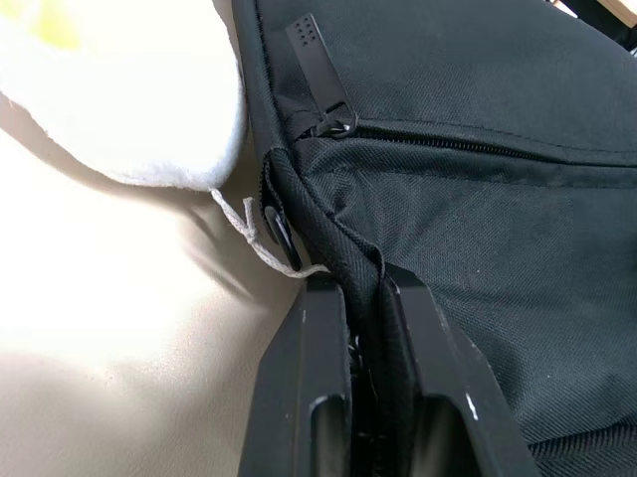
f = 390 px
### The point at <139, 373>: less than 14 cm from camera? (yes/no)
yes

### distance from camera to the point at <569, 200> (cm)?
I'd say 13.8 cm.

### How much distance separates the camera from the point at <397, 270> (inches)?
3.2 in from the camera.

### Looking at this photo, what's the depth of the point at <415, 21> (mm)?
Close to 147 mm.

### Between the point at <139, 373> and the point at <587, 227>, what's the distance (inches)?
Just about 5.8 in.

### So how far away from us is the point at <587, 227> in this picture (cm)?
Looks like 13.5 cm.

